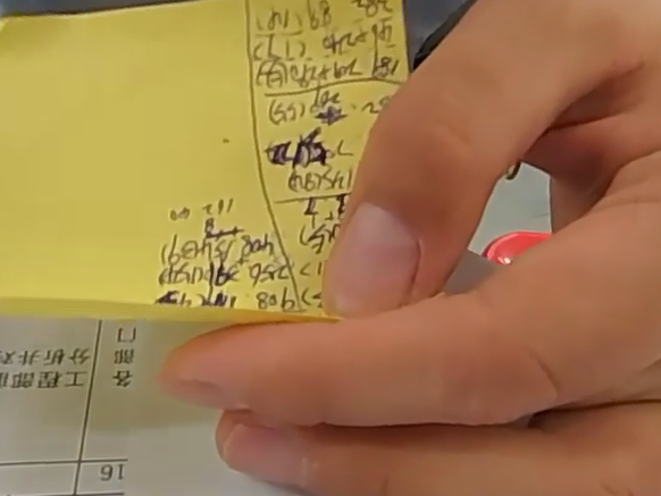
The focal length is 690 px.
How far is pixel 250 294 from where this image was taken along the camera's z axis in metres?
0.105

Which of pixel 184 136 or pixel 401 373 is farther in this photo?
pixel 184 136

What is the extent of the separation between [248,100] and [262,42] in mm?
11

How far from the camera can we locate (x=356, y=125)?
0.395 feet

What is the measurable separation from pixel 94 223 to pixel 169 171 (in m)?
0.015

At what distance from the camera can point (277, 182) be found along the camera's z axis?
0.118 meters

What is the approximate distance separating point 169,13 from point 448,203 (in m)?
0.070

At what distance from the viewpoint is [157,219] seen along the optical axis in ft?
0.379

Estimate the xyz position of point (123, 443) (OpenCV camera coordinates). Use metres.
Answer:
(-0.035, 0.033, 0.113)

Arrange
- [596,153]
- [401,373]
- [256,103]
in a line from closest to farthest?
1. [401,373]
2. [596,153]
3. [256,103]

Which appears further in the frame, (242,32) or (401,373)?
(242,32)

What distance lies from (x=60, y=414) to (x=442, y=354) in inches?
2.85

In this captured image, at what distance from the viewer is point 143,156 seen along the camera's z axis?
12.0 cm

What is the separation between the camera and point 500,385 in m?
0.078

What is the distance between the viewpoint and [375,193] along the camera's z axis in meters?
0.094

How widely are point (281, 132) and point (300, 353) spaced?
0.163 ft

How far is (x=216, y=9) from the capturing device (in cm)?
12.8

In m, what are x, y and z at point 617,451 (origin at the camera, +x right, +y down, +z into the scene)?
(0.039, 0.028, 0.090)

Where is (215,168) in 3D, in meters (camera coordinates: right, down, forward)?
(-0.019, -0.013, 0.119)

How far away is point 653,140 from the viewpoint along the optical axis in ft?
0.303

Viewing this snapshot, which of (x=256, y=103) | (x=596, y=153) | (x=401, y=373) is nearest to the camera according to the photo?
(x=401, y=373)
